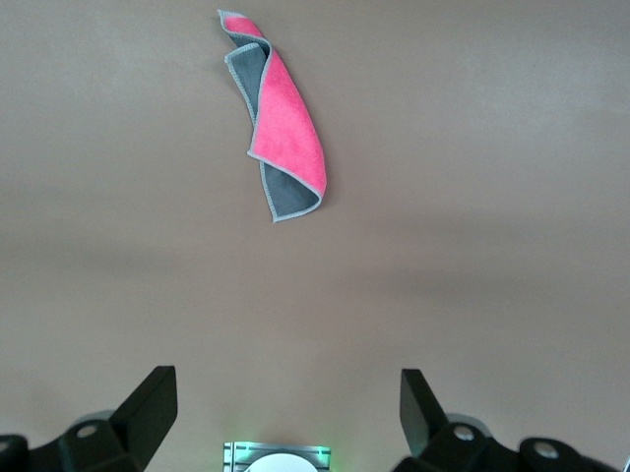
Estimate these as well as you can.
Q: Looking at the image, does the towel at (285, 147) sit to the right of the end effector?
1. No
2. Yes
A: 1. No
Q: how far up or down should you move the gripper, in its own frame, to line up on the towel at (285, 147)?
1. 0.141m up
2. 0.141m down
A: 1. 0.141m up
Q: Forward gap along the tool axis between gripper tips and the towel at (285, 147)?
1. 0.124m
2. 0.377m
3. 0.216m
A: 2. 0.377m
